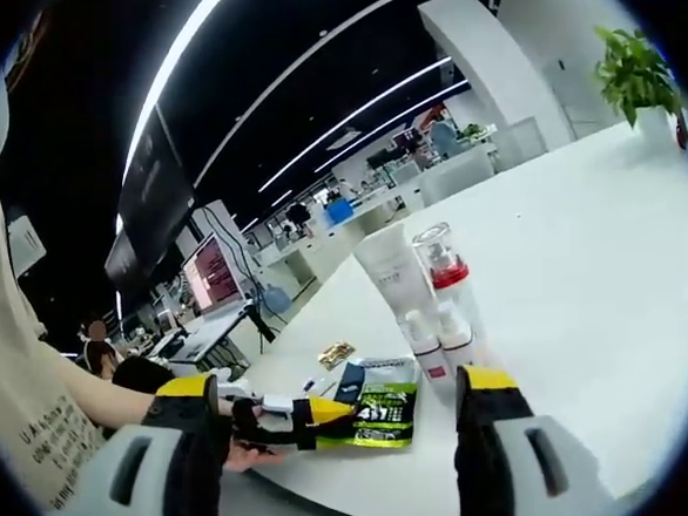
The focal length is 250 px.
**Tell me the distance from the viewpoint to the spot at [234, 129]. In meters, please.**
About 2.711 m.

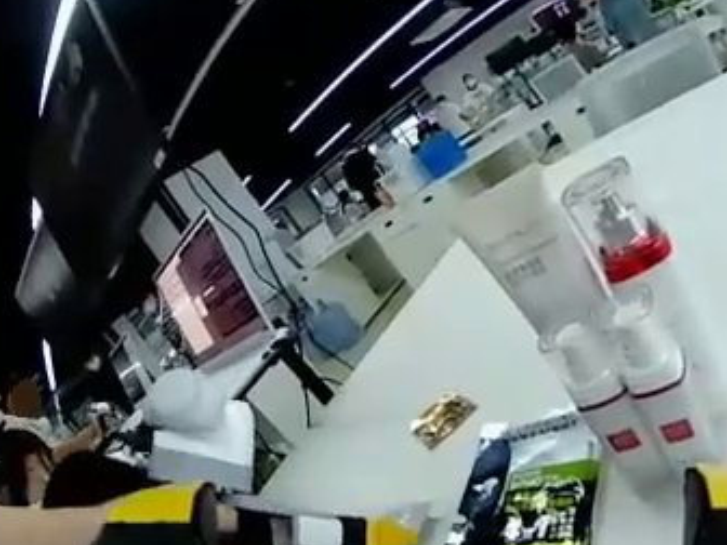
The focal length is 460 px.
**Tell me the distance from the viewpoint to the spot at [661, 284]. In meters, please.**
About 0.182 m.

